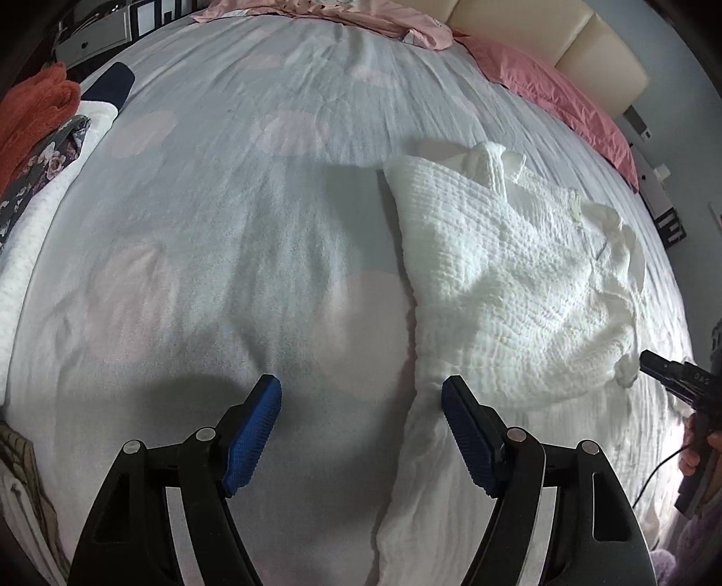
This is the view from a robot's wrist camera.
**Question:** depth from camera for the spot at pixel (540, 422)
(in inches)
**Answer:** around 6 in

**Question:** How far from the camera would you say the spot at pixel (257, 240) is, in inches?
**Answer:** around 6 in

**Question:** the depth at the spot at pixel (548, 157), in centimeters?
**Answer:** around 32 cm

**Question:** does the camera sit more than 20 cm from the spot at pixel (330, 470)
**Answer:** no

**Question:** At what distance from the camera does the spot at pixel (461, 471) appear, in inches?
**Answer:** around 5 in

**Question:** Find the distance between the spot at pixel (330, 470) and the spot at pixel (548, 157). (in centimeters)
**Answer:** around 49 cm

